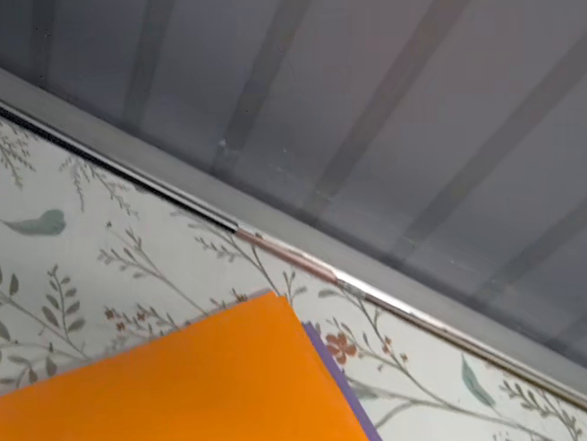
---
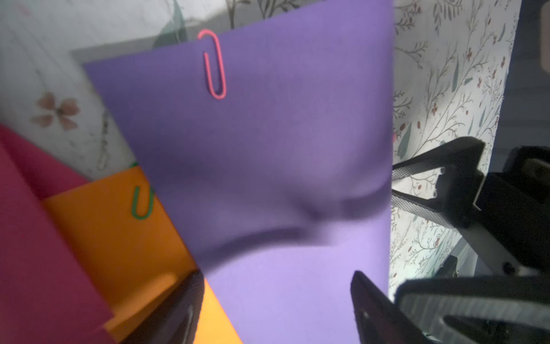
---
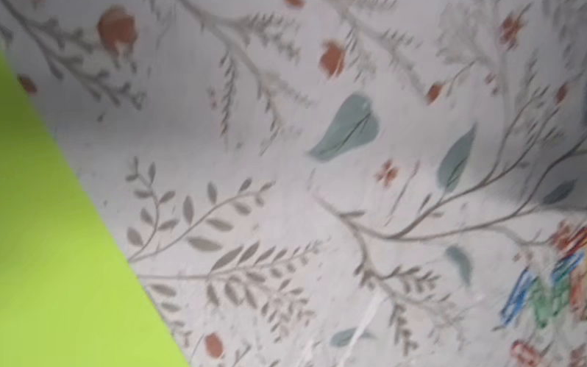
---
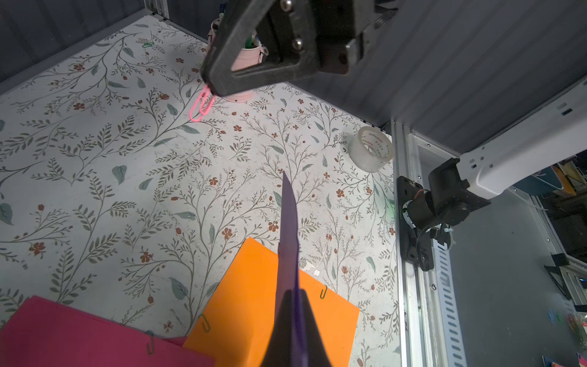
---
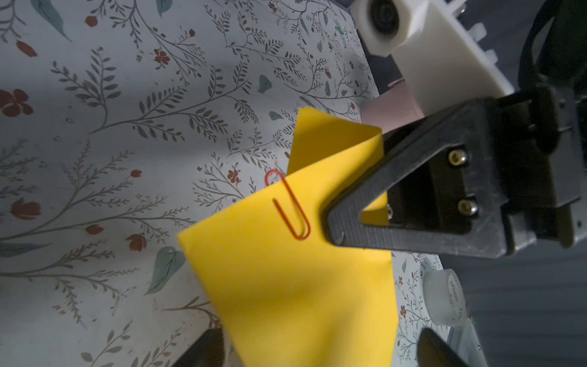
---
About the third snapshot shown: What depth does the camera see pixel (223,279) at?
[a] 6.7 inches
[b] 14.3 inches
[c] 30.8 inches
a
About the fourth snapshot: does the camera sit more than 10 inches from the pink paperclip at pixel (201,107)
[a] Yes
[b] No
a
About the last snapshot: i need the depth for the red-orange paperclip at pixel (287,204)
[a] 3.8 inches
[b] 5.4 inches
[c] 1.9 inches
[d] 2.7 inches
a
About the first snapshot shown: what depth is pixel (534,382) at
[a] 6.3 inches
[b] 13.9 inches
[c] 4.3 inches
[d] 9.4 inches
b
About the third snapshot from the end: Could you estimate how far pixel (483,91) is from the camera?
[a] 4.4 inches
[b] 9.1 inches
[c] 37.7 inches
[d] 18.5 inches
b
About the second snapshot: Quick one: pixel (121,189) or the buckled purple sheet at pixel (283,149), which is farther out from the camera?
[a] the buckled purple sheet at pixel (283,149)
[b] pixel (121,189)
a
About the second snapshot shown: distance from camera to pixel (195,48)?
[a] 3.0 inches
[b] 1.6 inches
a
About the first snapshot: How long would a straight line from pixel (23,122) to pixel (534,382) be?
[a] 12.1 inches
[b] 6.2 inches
a
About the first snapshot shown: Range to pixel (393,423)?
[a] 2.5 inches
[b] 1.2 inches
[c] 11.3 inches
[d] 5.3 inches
c
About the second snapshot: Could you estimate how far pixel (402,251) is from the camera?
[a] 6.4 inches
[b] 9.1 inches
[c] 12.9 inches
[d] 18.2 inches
b
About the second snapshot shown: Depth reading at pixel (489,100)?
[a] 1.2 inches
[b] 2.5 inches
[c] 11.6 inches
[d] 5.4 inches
c
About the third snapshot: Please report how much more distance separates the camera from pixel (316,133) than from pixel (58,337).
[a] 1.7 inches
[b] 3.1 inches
a
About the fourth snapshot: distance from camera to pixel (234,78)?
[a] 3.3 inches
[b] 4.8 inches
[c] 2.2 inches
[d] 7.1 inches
b
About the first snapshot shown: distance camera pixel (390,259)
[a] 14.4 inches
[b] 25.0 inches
a
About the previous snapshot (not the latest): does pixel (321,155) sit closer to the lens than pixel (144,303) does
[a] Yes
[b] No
b
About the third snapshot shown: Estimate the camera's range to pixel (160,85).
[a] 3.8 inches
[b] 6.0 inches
b
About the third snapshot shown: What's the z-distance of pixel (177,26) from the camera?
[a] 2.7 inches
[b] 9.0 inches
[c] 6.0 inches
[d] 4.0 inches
c
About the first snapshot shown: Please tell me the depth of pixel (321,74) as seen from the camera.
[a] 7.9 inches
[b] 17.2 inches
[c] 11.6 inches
c
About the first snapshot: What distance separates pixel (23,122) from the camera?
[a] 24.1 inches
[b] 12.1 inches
b
